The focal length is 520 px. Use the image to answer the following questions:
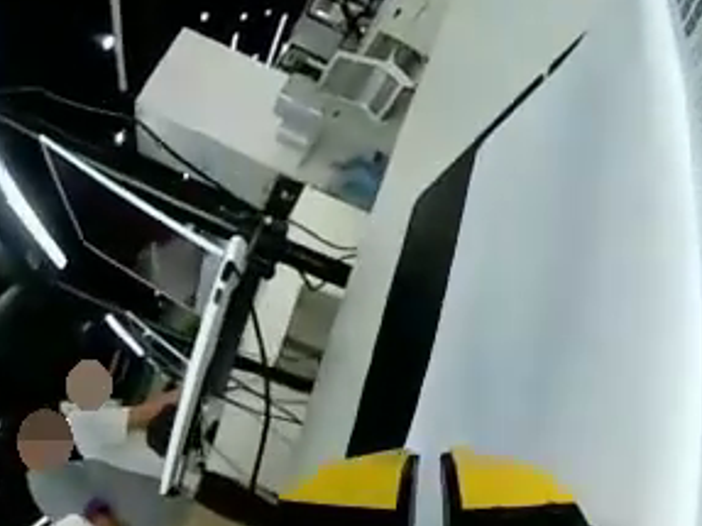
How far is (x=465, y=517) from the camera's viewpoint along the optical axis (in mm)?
81

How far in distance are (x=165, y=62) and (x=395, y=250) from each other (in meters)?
4.60

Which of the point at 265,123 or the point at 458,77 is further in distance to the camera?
the point at 265,123

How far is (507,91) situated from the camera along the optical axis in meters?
0.36

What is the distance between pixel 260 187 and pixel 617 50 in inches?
170.16

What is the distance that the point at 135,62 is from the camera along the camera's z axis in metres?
4.11

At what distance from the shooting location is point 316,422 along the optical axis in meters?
0.52

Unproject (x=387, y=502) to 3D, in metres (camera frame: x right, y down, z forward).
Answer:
(0.006, 0.044, 0.087)

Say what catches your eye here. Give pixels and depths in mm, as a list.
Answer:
- blank page (593,297): 172 mm

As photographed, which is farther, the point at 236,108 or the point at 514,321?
the point at 236,108

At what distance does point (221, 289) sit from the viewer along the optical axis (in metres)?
0.49

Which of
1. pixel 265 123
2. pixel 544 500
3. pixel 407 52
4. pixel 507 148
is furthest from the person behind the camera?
pixel 265 123

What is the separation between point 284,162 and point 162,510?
3.11m

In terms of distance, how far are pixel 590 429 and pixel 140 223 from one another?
545 mm

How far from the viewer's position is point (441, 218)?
0.39 metres

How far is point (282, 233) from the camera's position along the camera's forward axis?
595mm

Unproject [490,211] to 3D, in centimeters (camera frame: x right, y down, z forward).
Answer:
(8.4, -3.1, 30.3)

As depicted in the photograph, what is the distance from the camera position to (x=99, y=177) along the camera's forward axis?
506 mm
